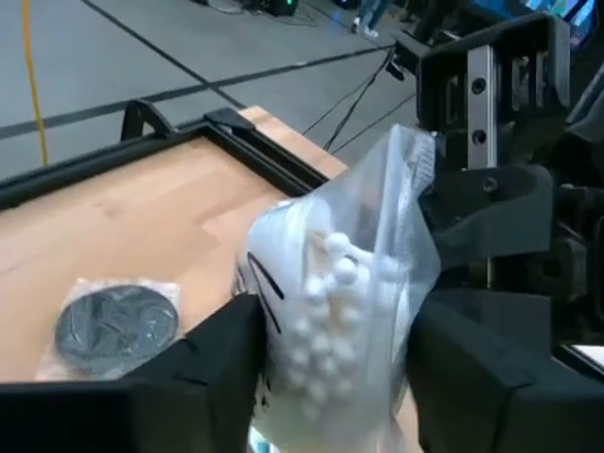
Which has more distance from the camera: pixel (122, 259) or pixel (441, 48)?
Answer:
pixel (122, 259)
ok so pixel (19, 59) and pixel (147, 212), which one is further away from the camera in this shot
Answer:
pixel (19, 59)
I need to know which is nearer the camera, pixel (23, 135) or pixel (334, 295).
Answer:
pixel (334, 295)
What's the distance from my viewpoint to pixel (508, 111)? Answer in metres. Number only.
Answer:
0.163
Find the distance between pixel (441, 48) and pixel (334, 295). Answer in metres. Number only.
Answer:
0.142
